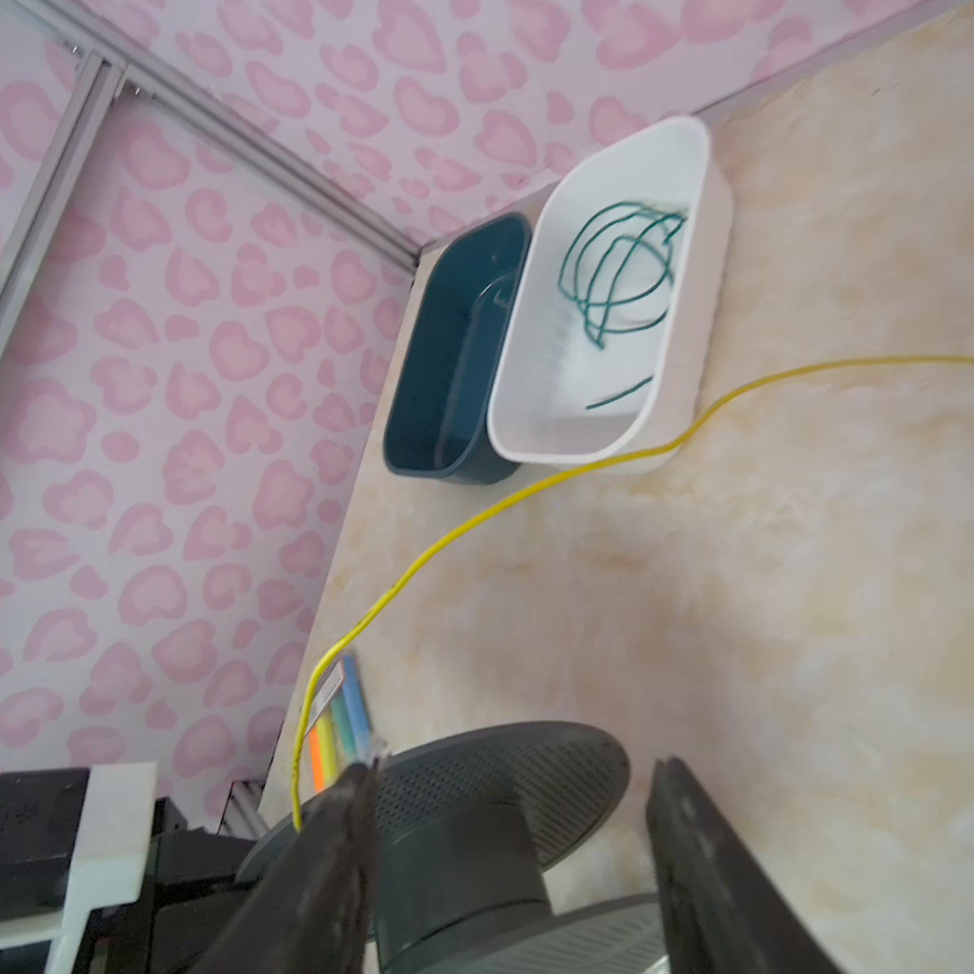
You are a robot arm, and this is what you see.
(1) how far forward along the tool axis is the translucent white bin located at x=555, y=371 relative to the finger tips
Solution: 0.42 metres
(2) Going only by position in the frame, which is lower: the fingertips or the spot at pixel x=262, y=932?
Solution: the spot at pixel x=262, y=932
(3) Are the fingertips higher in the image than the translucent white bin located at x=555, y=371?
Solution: no
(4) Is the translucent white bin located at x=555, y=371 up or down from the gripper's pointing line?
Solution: down
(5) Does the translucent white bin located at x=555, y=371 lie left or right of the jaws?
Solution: right
